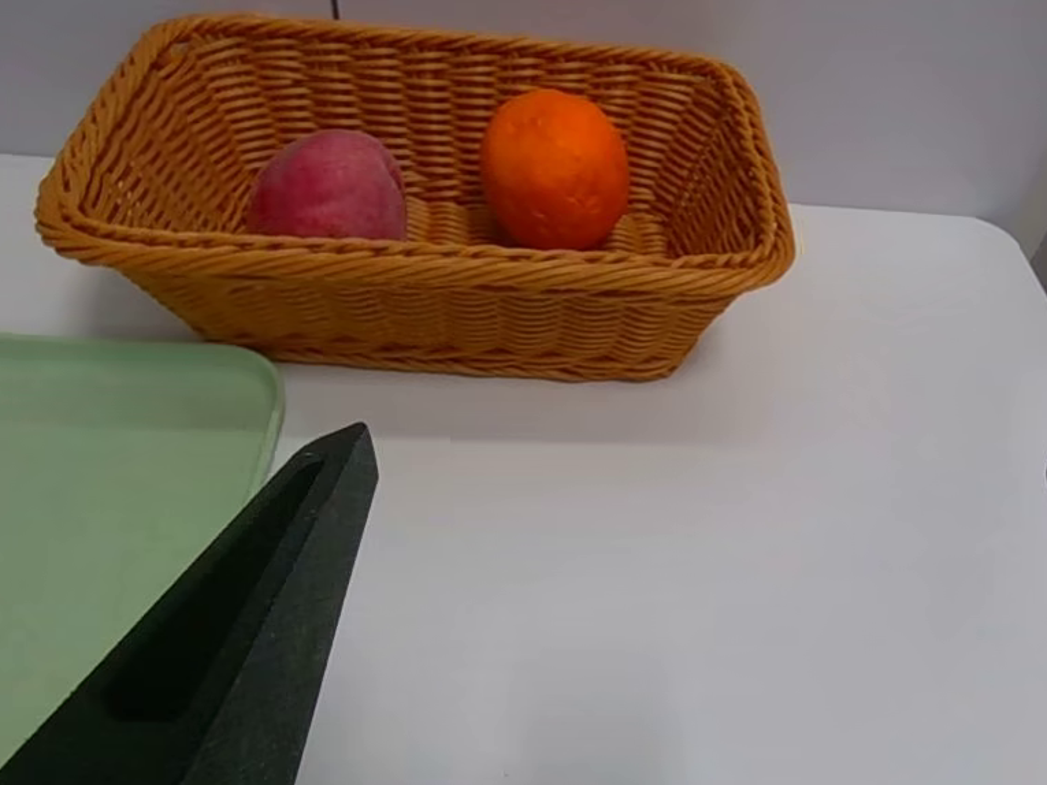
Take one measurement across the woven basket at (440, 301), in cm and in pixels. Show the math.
Actual size ≈ 29.3 cm
Edges: (52, 168), (791, 233)
Size in the image = √((791 - 52)² + (233 - 168)²) = 742 px
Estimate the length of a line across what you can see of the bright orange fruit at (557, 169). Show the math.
Actual size ≈ 7.0 cm
Edges: (481, 169), (628, 169)
Size in the image = 628 - 481 = 147 px
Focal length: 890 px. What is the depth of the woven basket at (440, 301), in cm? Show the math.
Depth = focal length × actual size / size in the image = 890 × 29.3 / 742 = 35.1 cm
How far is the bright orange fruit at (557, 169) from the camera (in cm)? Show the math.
Depth = focal length × actual size / size in the image = 890 × 7.0 / 147 = 42.4 cm
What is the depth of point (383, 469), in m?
0.377
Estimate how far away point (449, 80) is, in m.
0.458
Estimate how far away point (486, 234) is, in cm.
47.3
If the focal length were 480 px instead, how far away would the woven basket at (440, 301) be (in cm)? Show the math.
Depth = focal length × actual size / size in the image = 480 × 29.3 / 742 = 19.0 cm
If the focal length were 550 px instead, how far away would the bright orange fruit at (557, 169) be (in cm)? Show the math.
Depth = focal length × actual size / size in the image = 550 × 7.0 / 147 = 26.2 cm
